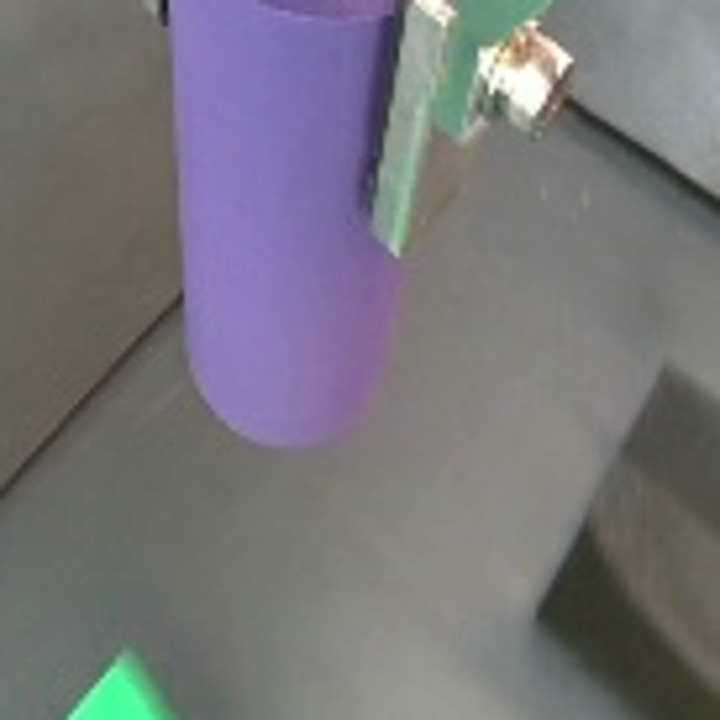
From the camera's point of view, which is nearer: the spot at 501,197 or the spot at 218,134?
The spot at 218,134.

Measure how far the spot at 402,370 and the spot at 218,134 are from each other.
30.2cm.

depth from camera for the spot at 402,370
43.6cm.

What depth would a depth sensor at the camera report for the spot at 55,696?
34.9cm.

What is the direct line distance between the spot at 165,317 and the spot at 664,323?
26.6cm.

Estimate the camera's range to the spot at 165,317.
43.2cm.

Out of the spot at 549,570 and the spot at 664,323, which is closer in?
The spot at 549,570.

